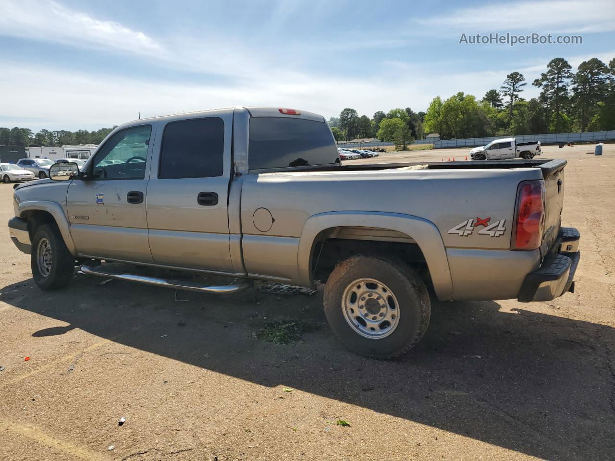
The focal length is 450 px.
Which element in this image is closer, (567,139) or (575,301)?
(575,301)

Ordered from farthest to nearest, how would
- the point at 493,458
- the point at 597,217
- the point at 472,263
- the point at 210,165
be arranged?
1. the point at 597,217
2. the point at 210,165
3. the point at 472,263
4. the point at 493,458

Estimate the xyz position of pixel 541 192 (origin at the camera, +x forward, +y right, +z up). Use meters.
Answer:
(2.98, 1.54, 0.25)

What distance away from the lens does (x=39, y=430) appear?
292 centimetres

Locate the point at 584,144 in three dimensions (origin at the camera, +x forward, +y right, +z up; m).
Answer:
(68.25, 41.66, 12.88)

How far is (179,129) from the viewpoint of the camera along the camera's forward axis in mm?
4625

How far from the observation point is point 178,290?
5.72 meters

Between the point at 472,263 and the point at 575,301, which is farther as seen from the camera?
the point at 575,301

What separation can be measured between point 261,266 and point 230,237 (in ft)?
1.28

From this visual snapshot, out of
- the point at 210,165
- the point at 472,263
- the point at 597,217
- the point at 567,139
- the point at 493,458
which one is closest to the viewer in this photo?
the point at 493,458

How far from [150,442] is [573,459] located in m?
2.39

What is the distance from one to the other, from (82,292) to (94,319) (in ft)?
3.71

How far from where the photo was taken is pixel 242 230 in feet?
13.3

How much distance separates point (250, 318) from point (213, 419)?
1.80 m

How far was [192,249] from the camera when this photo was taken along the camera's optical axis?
4.40m

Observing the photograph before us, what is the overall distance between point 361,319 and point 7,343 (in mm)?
3328

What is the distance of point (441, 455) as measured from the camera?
2520 millimetres

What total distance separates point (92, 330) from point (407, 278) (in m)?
3.15

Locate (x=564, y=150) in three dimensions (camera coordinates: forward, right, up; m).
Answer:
(52.12, 29.50, 9.17)

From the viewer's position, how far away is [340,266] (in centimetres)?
374

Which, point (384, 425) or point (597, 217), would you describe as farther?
point (597, 217)

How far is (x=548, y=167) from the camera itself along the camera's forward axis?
125 inches

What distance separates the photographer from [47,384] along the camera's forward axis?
3480 millimetres
